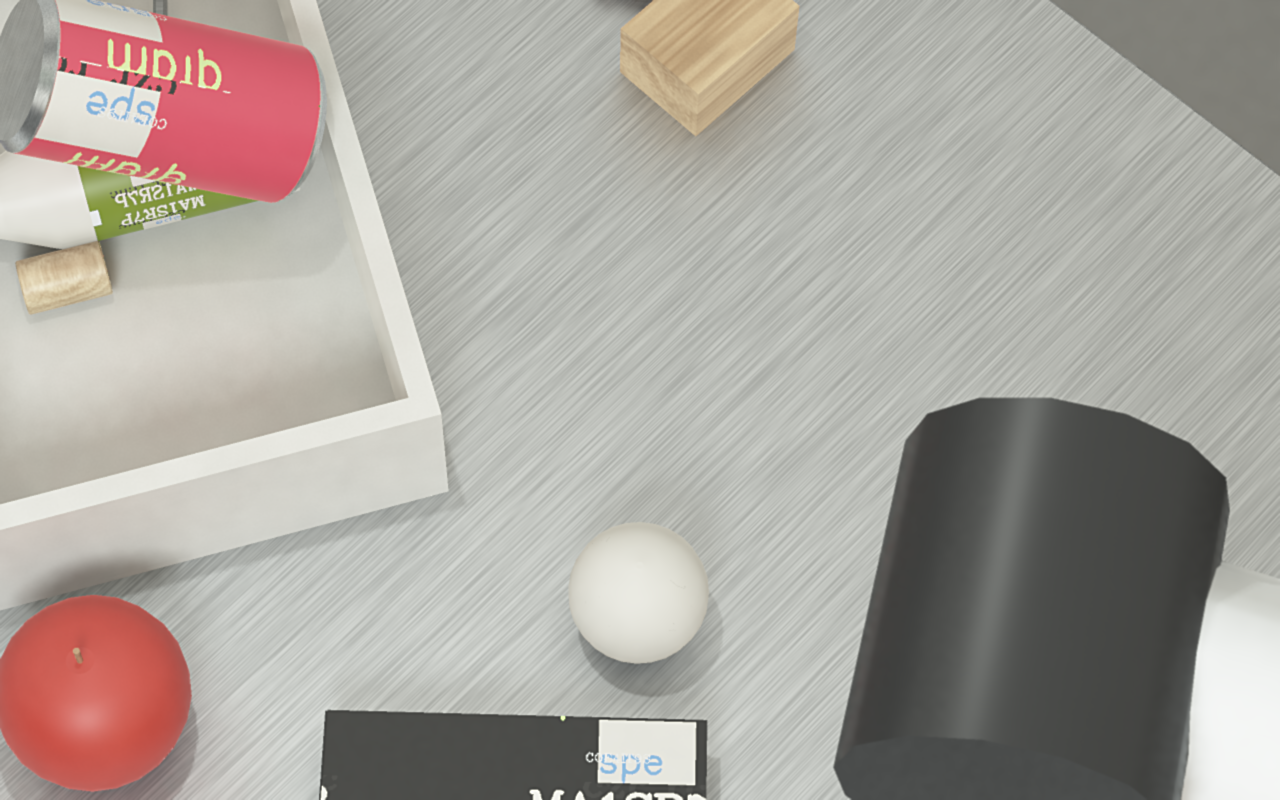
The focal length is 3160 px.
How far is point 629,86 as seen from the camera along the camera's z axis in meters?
1.411

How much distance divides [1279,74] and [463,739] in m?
1.238

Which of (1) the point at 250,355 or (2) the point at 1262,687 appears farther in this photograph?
(1) the point at 250,355

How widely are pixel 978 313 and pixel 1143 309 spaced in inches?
2.82

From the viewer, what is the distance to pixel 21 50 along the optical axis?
1245 millimetres

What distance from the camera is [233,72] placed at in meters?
1.262

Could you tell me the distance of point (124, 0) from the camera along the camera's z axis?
1.423 metres

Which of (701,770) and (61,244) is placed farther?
(61,244)

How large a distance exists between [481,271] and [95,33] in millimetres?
216

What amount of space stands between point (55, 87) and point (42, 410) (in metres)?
0.169

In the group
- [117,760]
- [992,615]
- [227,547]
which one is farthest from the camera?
[227,547]

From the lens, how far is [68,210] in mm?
1328

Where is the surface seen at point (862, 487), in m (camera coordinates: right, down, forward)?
(0.093, 0.037, 1.328)

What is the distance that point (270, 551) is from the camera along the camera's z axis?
1.311 metres

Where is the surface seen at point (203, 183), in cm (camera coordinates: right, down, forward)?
(-17.7, -8.8, 128.0)

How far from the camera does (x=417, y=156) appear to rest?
1.394m

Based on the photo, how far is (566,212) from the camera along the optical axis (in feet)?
4.537
